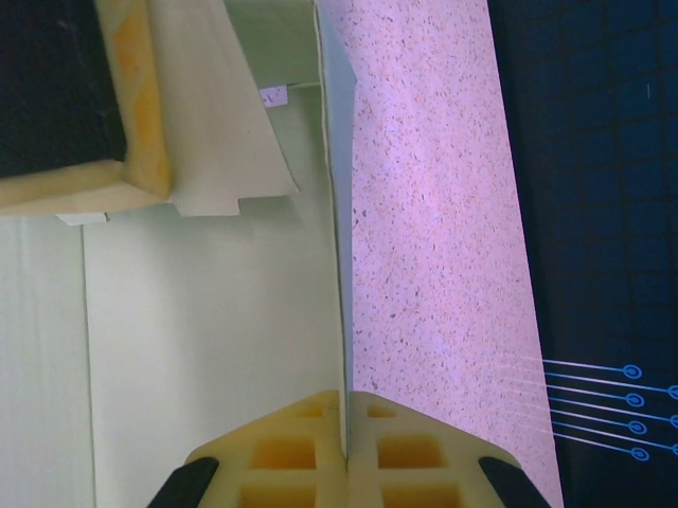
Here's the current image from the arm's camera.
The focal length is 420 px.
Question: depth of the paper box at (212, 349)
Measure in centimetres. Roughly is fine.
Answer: 16cm.

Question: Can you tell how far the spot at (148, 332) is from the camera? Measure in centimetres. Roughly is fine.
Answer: 15cm.

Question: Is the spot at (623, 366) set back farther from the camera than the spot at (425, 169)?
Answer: Yep.

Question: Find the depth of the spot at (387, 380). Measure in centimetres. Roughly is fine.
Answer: 27cm.

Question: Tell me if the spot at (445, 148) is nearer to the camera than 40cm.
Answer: Yep.

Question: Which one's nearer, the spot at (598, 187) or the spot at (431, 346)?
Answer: The spot at (431, 346).

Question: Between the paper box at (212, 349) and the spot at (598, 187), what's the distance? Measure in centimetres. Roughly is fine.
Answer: 42cm.

